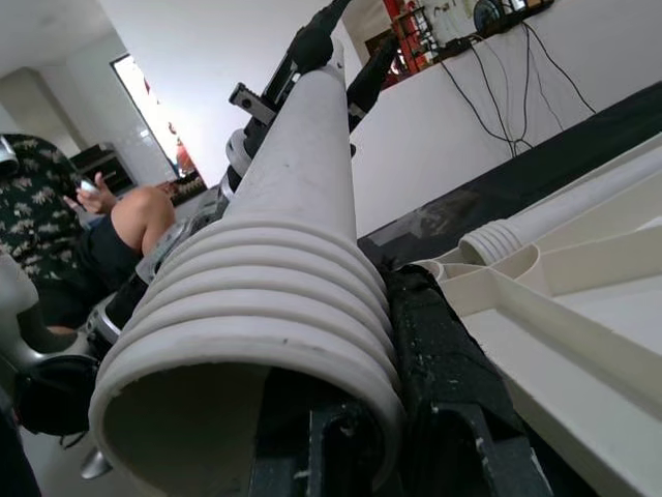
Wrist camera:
1. Is the camera closer to the point at column 409, row 400 than to the point at column 533, row 210?
A. Yes
B. No
A
2. Is the camera closer to the point at column 343, row 289 than to the point at column 602, row 185?
A. No
B. Yes
B
3. Is the camera closer to the point at column 643, row 185 than to the point at column 517, row 163?
A. No
B. Yes
B
4. What's the length of the vector from the point at column 343, row 289 to the point at column 533, row 210?
A. 32.3 cm
B. 54.9 cm
A
